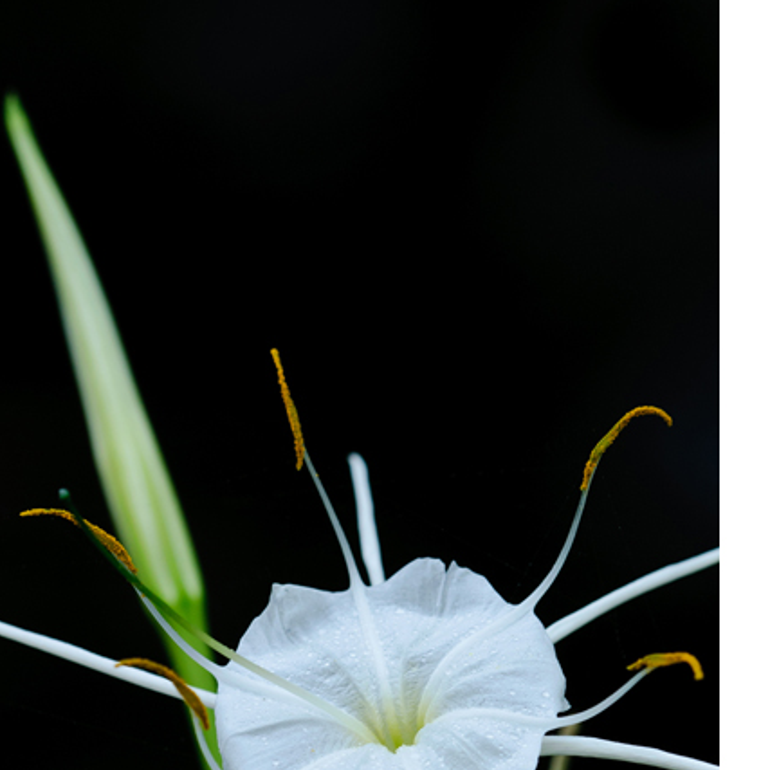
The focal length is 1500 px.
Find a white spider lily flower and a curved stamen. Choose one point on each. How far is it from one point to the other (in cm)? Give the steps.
White spider lily flower: at (388, 709), depth ≈ 28.3 cm
Curved stamen: at (354, 574), depth ≈ 29.5 cm
Offset across the image ≈ 2.6 cm
Depth offset = 29.5 − 28.3 = 1.2 cm
Straight-line distance = √(offset across the image² + depth offset²) = √(2.6² + 1.2²) = 2.9 cm
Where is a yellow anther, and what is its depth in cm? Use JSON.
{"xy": [291, 412], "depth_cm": 27.9}
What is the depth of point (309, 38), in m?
0.368
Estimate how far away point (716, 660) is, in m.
0.347
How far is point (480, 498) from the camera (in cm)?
35.4
